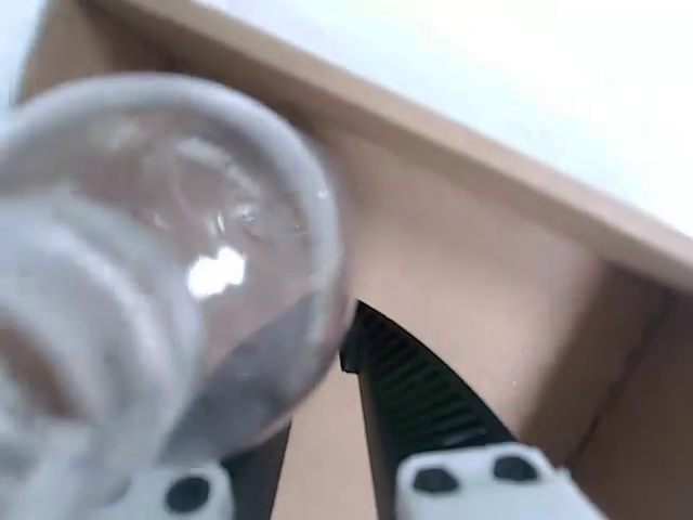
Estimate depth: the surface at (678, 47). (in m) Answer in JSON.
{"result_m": 0.146}
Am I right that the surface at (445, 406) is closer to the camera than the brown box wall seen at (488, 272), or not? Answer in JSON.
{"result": true}
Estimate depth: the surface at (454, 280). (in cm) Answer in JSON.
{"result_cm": 15.7}
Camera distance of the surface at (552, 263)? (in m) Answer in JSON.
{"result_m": 0.156}
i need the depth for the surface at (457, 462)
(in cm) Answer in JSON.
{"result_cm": 8.1}
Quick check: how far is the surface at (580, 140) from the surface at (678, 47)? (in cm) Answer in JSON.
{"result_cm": 3.9}
